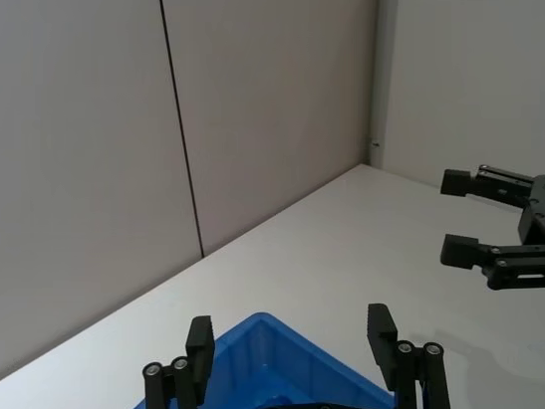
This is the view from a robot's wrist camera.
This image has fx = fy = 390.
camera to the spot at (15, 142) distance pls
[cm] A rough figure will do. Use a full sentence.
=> The camera sees the spot at (15, 142) at a depth of 35 cm.
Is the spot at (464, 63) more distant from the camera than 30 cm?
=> Yes
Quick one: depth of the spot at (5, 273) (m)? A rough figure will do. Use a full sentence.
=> The spot at (5, 273) appears at a camera distance of 0.38 m.
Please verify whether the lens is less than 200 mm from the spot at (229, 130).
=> No
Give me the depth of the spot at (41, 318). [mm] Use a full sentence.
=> Along the camera's viewing axis, the spot at (41, 318) is 424 mm out.
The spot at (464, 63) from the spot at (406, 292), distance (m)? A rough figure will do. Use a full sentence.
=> The distance separating the spot at (464, 63) and the spot at (406, 292) is roughly 0.39 m.
